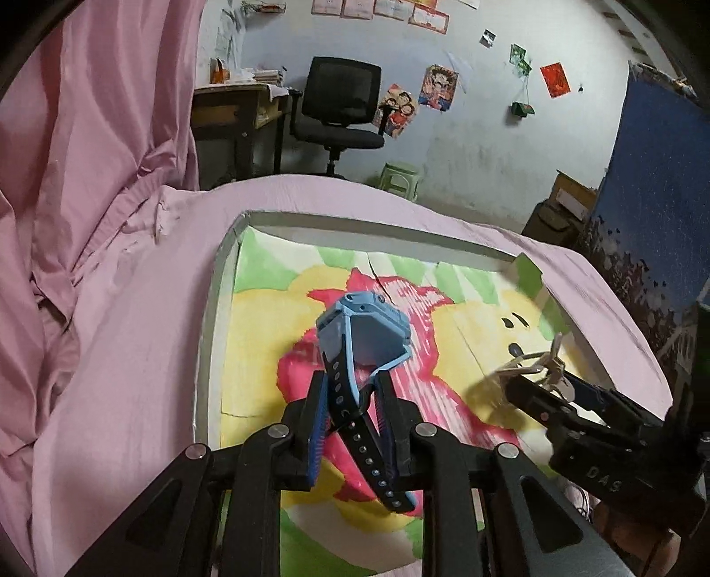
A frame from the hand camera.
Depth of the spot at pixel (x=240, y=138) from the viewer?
65.8 cm
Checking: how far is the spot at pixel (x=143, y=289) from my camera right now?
17.6 cm
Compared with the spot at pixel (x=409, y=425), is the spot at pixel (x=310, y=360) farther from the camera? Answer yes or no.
yes
